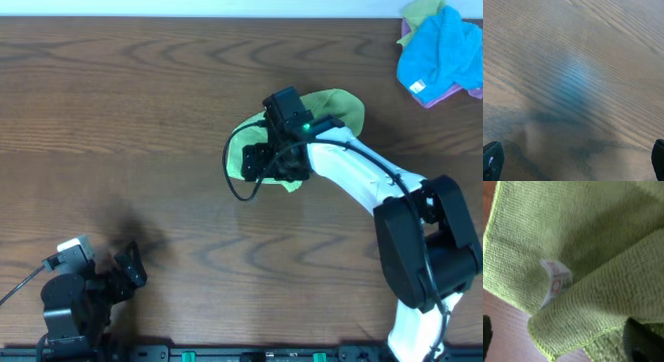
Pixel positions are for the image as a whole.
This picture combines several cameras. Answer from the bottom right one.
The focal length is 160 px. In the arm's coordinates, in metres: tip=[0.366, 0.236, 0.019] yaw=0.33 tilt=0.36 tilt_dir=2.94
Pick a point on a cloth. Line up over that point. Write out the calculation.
Cloth: pixel (614, 241)
Spot straight below the gripper: (557, 328)
Error right in the image ≈ 0.028 m
Error up in the image ≈ 0.050 m
Image right, in the arm's axes = (cos(yaw), sin(yaw)) = (cos(0.33), sin(0.33)) = (0.946, 0.324)
Image up, in the arm's axes = (-sin(yaw), cos(yaw)) = (-0.324, 0.946)
Move = error right × image right + error up × image up = 0.028 × (0.946, 0.324) + 0.050 × (-0.324, 0.946) = (0.010, 0.056) m
Goal = tip + move = (0.366, 0.236) + (0.010, 0.056) = (0.376, 0.292) m
Length of the move = √(0.010² + 0.056²) = 0.057 m
Lined up already (within 0.02 m)? 0.057 ≥ 0.02, so no
